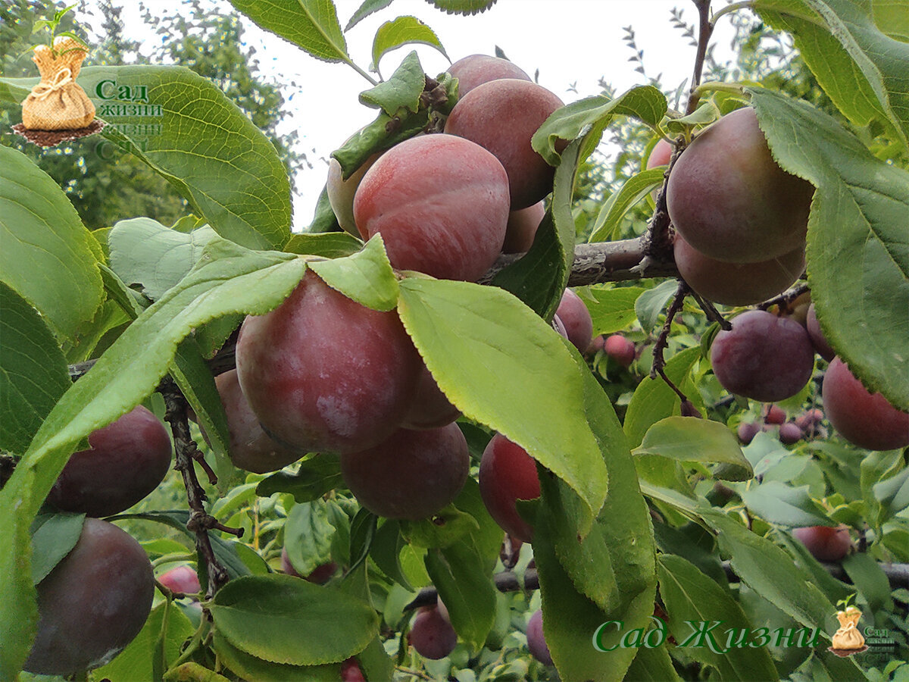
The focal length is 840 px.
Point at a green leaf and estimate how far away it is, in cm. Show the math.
Location: (505, 374)
Edges: (413, 278), (605, 491)
Size in the image = sqrt((605 - 413)^2 + (491 - 278)^2) = 287 px
Actual size: about 5.9 cm
Distance from the camera = focal length * actual size / size in the image = 840 * 5.9 / 287 = 17.3 cm
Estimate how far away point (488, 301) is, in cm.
18.1
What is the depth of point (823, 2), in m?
0.220
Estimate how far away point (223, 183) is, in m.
0.239
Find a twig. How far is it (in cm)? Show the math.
Location: (194, 486)
Edges: (167, 379), (217, 588)
Size in the image = sqrt((217 - 167)^2 + (588 - 379)^2) = 215 px
Actual size: about 6.6 cm
Distance from the camera = focal length * actual size / size in the image = 840 * 6.6 / 215 = 25.8 cm
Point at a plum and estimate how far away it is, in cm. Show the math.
Location: (114, 467)
Edges: (58, 508), (164, 427)
Size in the image = sqrt((164 - 58)^2 + (508 - 427)^2) = 133 px
Actual size: about 4.2 cm
Distance from the camera = focal length * actual size / size in the image = 840 * 4.2 / 133 = 26.5 cm
